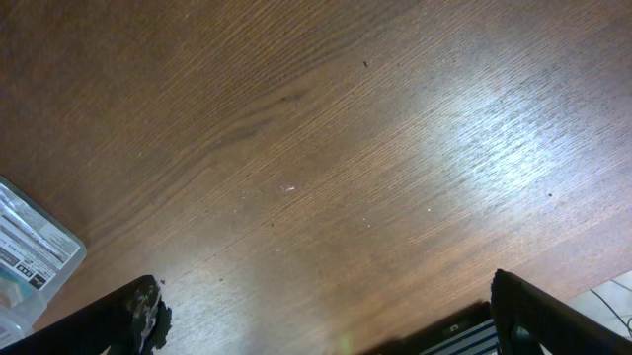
**Is the container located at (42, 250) further left than the gripper is?**
Yes

**Compute the distance along the gripper's forward axis from the finger tips to the container. Give it in cm.**
14.3 centimeters

